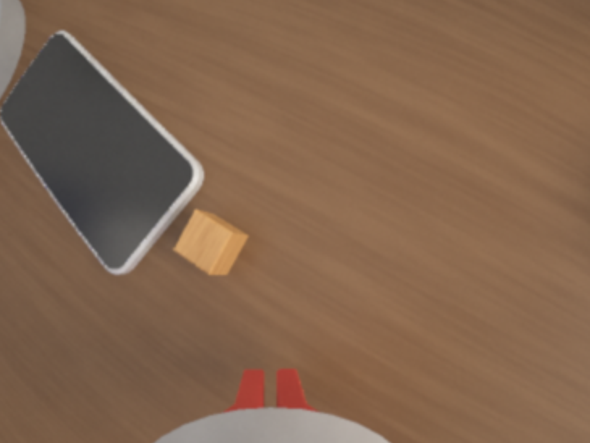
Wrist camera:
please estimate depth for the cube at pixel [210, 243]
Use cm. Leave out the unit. 19.3
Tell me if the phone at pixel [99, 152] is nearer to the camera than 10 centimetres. no
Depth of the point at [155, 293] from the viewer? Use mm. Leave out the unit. 219
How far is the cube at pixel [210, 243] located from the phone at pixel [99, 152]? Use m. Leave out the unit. 0.085
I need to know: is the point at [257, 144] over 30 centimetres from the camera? no
